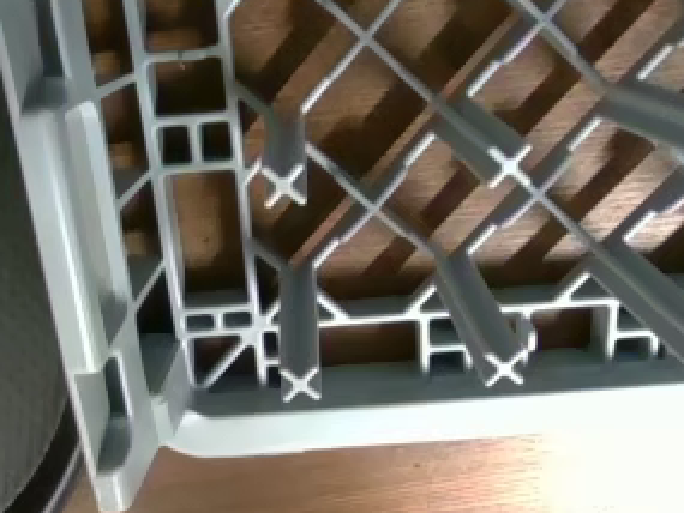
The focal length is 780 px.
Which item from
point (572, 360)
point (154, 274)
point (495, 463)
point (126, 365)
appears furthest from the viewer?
point (495, 463)

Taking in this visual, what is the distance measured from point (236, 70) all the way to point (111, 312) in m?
0.10

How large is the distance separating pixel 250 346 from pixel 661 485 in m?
0.18

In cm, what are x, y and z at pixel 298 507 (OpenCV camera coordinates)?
(-1.9, 10.8, 32.7)

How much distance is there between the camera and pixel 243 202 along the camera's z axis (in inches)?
10.38

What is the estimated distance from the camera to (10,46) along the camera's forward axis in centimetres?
16.4

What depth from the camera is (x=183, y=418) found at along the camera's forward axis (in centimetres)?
26.7

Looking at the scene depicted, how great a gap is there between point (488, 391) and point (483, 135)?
10.9 centimetres

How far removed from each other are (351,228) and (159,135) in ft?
0.23

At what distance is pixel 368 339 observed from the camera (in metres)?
0.29

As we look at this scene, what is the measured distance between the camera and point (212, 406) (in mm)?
272

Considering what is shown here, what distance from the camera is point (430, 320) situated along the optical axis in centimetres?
27.8

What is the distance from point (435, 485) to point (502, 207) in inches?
4.96

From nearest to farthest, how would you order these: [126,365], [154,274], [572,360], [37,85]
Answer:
[37,85] < [126,365] < [154,274] < [572,360]

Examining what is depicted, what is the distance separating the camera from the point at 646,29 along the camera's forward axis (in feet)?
0.88

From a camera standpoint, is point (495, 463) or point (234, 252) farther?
point (495, 463)

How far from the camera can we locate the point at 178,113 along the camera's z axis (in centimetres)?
25.1

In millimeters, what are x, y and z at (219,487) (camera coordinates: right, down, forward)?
(-52, 99, 323)

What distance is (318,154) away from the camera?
26.2cm

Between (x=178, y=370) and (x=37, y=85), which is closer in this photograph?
(x=37, y=85)

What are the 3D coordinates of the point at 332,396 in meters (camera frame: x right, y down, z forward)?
(-0.004, 0.051, 0.278)

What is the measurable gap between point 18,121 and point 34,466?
0.642 feet

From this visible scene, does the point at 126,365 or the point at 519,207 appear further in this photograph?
the point at 519,207
